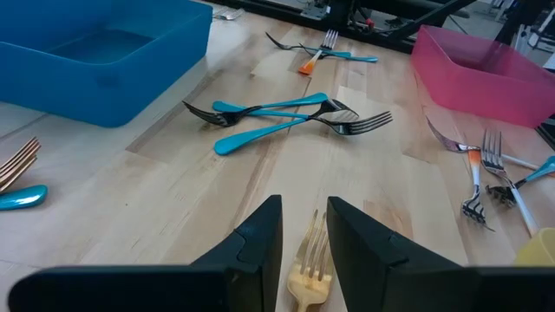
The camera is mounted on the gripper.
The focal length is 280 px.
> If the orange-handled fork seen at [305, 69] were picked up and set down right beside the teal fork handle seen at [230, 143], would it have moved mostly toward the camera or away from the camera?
Toward the camera.
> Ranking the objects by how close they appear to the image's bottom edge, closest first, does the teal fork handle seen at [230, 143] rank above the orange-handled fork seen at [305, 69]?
Yes.
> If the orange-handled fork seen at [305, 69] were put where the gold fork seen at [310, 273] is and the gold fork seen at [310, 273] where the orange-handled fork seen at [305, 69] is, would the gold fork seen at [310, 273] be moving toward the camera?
No.
